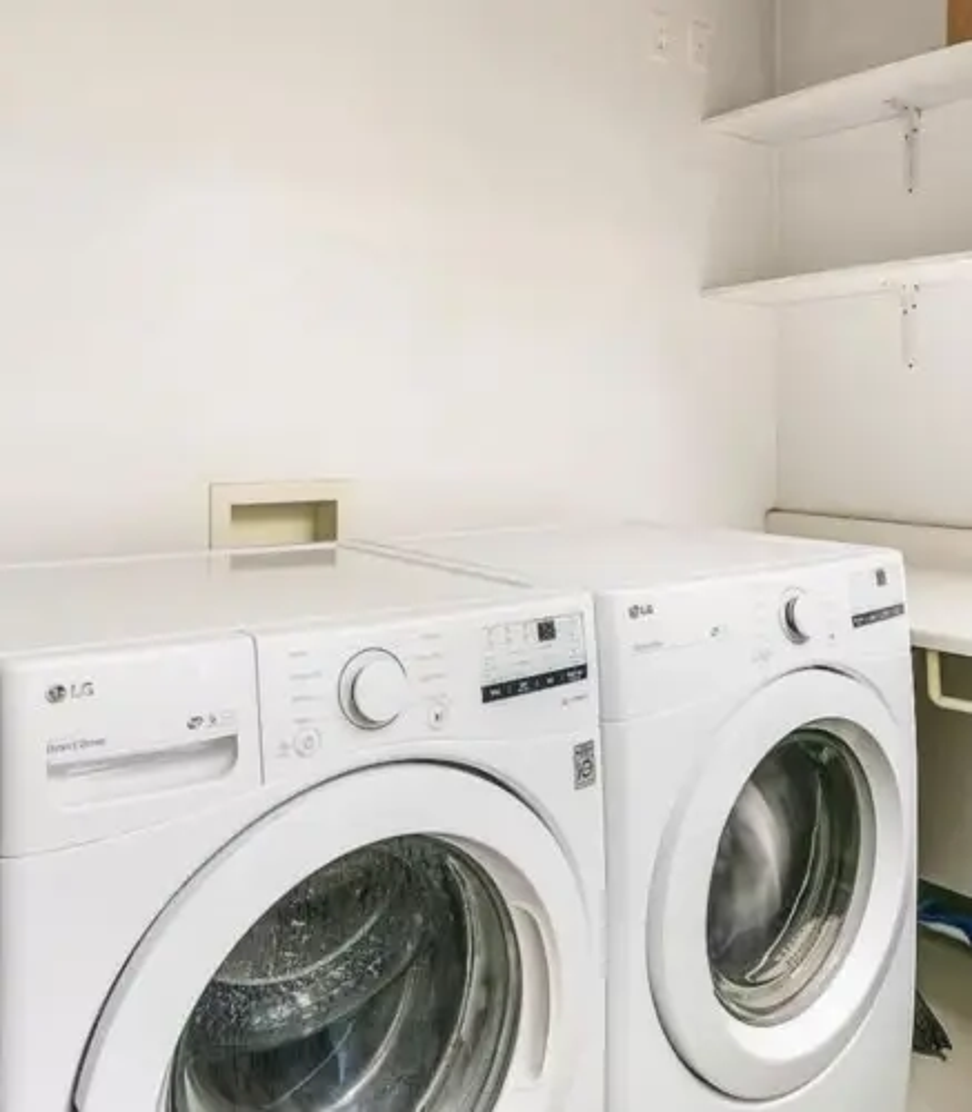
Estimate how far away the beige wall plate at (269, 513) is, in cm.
190.8
